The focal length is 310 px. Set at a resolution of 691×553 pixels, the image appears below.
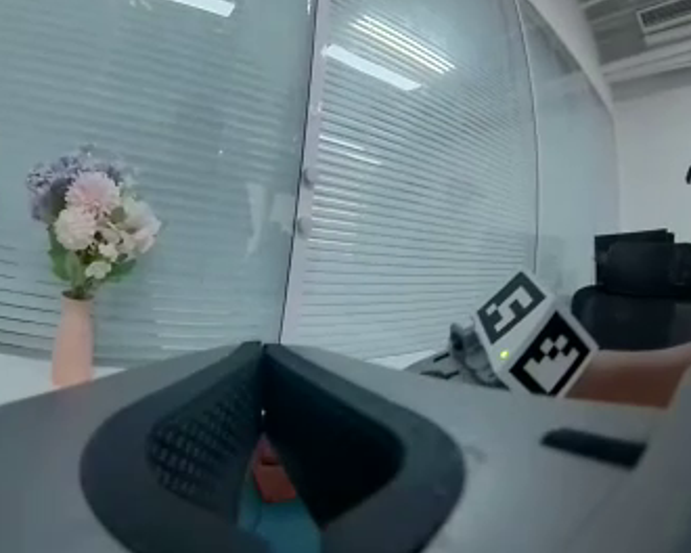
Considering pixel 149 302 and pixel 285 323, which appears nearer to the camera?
pixel 149 302

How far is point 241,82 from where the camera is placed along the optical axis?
0.477 metres

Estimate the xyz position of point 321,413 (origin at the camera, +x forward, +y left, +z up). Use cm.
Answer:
(8.8, 0.5, -3.8)

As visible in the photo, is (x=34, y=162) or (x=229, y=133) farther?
(x=229, y=133)

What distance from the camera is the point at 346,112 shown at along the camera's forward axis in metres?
0.625

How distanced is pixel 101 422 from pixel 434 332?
930 mm

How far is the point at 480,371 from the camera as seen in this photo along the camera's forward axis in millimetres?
258

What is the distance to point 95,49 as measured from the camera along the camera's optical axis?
31.3cm

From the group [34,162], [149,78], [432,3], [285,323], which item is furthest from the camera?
[432,3]

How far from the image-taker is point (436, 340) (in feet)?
3.084

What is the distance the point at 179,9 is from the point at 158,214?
388mm

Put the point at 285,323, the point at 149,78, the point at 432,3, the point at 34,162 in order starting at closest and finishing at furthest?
the point at 34,162, the point at 149,78, the point at 285,323, the point at 432,3

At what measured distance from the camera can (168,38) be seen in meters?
0.379

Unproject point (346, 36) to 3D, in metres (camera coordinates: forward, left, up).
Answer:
(0.596, -0.030, 0.540)

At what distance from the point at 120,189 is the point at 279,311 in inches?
14.75

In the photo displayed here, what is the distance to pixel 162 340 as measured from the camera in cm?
49.4

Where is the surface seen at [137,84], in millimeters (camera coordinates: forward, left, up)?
(372, 333, 303)

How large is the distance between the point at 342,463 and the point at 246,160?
1.735 ft

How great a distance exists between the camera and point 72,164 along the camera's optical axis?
0.822 feet

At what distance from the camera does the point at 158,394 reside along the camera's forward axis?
2.68 inches

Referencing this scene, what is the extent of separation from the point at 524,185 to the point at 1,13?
5.261 ft

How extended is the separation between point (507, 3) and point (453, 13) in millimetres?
600

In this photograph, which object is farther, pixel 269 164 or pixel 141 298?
pixel 269 164
